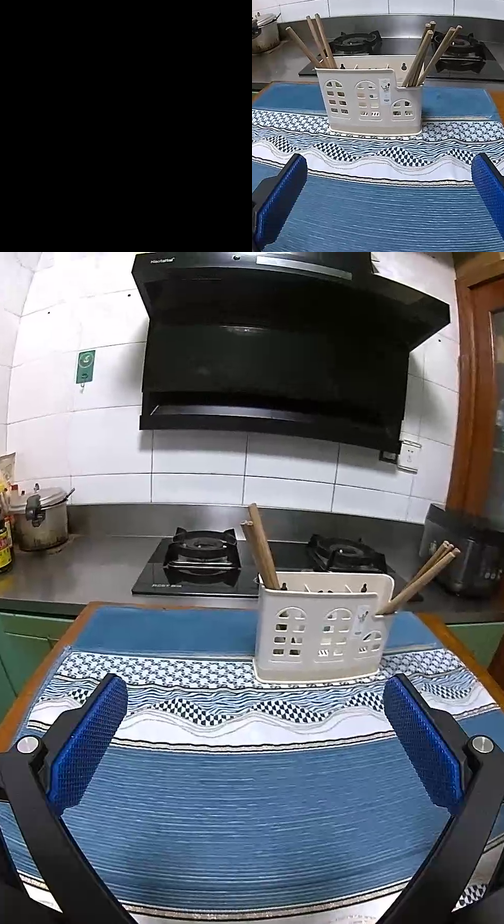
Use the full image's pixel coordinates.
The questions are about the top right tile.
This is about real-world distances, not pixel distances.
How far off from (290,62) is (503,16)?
1053mm

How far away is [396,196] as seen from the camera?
1.063 feet

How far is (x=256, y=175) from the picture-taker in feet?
1.204

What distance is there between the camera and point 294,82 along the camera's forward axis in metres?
0.679

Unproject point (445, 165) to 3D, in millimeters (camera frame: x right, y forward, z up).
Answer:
(113, 358, -70)

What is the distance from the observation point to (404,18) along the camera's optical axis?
0.978 m

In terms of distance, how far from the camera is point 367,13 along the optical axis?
1.023 metres

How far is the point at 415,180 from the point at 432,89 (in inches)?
12.21

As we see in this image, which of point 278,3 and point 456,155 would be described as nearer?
point 456,155

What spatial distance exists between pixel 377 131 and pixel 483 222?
0.260 meters

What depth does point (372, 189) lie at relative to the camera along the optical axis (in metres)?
0.339

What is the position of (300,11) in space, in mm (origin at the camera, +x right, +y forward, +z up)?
(-453, 1072, 634)

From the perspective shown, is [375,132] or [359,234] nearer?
[359,234]

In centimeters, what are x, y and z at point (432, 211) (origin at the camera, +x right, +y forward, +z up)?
(7.7, 29.6, -12.6)

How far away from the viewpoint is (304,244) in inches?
10.49

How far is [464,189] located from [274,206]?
1.004ft

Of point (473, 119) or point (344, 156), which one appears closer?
point (344, 156)

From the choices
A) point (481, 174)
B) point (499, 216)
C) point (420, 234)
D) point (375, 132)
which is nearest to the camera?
point (499, 216)

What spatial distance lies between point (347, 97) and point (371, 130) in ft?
0.275

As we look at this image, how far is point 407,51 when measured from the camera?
88.3 cm

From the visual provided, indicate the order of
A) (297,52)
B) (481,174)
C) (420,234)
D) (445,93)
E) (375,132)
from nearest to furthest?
(481,174)
(420,234)
(375,132)
(445,93)
(297,52)

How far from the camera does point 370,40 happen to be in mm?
904

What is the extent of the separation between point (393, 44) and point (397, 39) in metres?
0.081
